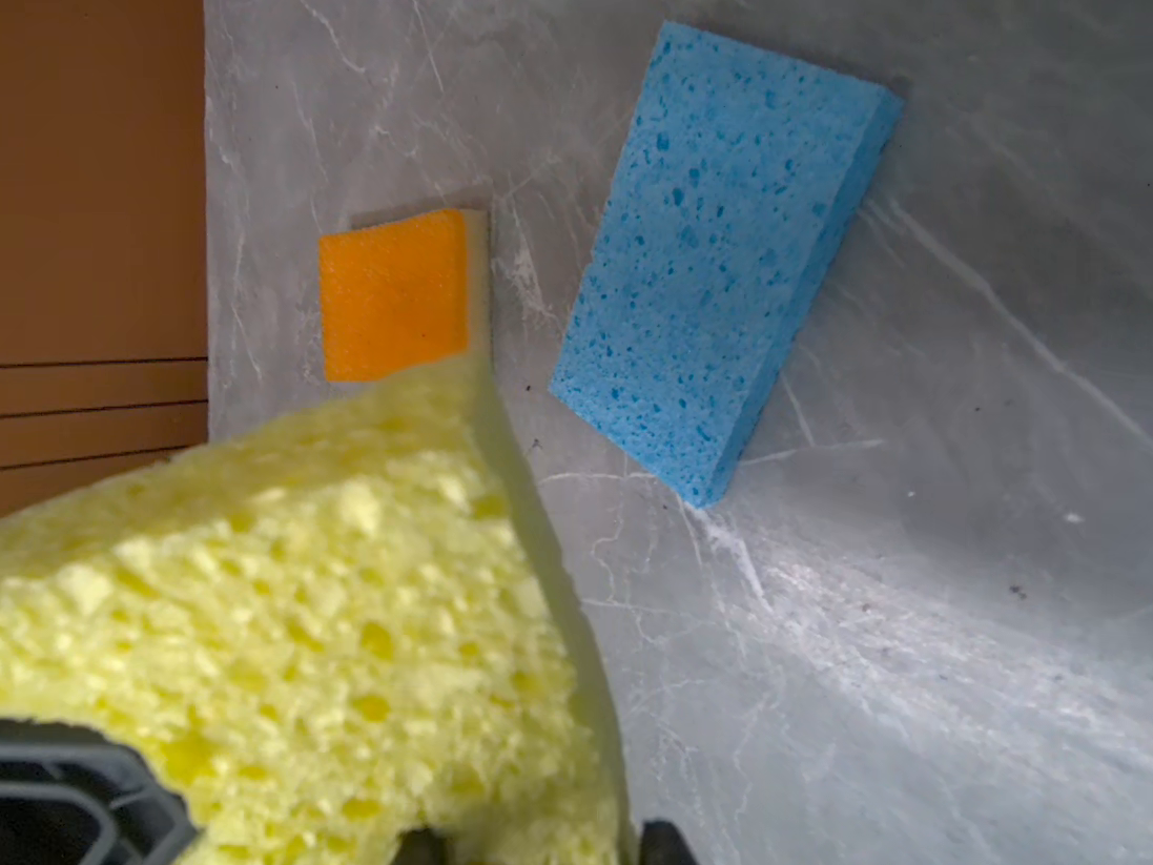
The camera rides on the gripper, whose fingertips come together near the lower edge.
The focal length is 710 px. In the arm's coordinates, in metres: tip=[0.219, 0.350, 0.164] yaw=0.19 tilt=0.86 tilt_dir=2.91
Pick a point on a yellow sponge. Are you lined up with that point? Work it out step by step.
Yellow sponge: at (293, 609)
Going straight down, the gripper lands at: (531, 859)
Error right in the image ≈ -0.003 m
Error up in the image ≈ 0.039 m
Image right, in the arm's axes = (cos(yaw), sin(yaw)) = (cos(0.19), sin(0.19)) = (0.982, 0.189)
Image up, in the arm's axes = (-sin(yaw), cos(yaw)) = (-0.189, 0.982)
Move = error right × image right + error up × image up = -0.003 × (0.982, 0.189) + 0.039 × (-0.189, 0.982) = (-0.010, 0.038) m
Goal = tip + move = (0.219, 0.350) + (-0.010, 0.038) = (0.209, 0.388) m
Distance to move = √((-0.010)² + 0.038²) = 0.039 m
Lined up (within 0.02 m)? 0.039 ≥ 0.02, so no
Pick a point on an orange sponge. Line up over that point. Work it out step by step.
Orange sponge: at (398, 275)
Going straight down, the gripper lands at: (531, 859)
Error right in the image ≈ -0.218 m
Error up in the image ≈ 0.091 m
Image right, in the arm's axes = (cos(yaw), sin(yaw)) = (cos(0.19), sin(0.19)) = (0.982, 0.189)
Image up, in the arm's axes = (-sin(yaw), cos(yaw)) = (-0.189, 0.982)
Move = error right × image right + error up × image up = -0.218 × (0.982, 0.189) + 0.091 × (-0.189, 0.982) = (-0.231, 0.048) m
Goal = tip + move = (0.219, 0.350) + (-0.231, 0.048) = (-0.012, 0.398) m
Distance to move = √((-0.231)² + 0.048²) = 0.236 m
Lined up before moving (within 0.02 m)? 0.236 ≥ 0.02, so no
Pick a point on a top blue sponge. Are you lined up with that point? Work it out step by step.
Top blue sponge: at (756, 140)
Going straight down, the gripper lands at: (531, 859)
Error right in the image ≈ -0.048 m (measured parallel to the ground, though from here the point appears right of the landing spot)
Error up in the image ≈ 0.117 m
Image right, in the arm's axes = (cos(yaw), sin(yaw)) = (cos(0.19), sin(0.19)) = (0.982, 0.189)
Image up, in the arm's axes = (-sin(yaw), cos(yaw)) = (-0.189, 0.982)
Move = error right × image right + error up × image up = -0.048 × (0.982, 0.189) + 0.117 × (-0.189, 0.982) = (-0.069, 0.106) m
Goal = tip + move = (0.219, 0.350) + (-0.069, 0.106) = (0.150, 0.456) m
Distance to move = √((-0.069)² + 0.106²) = 0.126 m
Lined up (within 0.02 m)? 0.126 ≥ 0.02, so no
